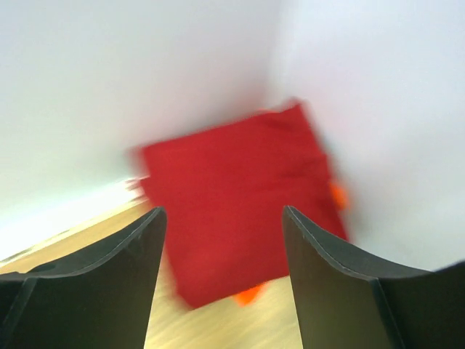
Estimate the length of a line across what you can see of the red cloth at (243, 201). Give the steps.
Actual size: about 19.1 cm
Opposite edges: (219, 127), (269, 279)
Size in pixels = sqrt((269 - 219)^2 + (279 - 127)^2) = 160 px
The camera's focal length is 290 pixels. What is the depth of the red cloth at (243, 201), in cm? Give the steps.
Distance = focal length * actual size / size in pixels = 290 * 19.1 / 160 = 34.6 cm
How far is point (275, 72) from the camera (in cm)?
33.2
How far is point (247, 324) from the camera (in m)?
0.343
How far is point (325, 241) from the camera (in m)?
0.096
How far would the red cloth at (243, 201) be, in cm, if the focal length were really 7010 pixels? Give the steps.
Distance = focal length * actual size / size in pixels = 7010 * 19.1 / 160 = 836.8 cm
